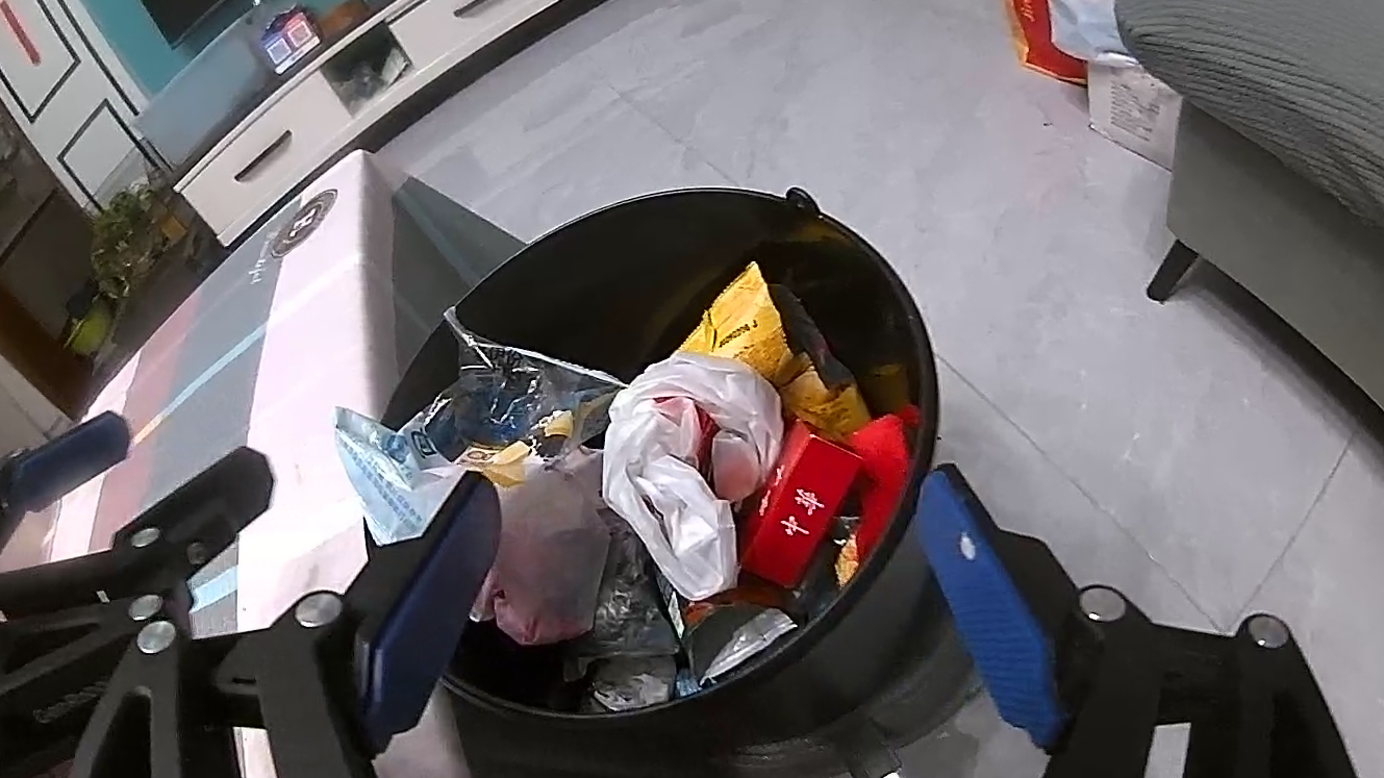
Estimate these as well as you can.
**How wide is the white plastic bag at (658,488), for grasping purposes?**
0.053 m

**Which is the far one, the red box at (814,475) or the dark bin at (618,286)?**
the dark bin

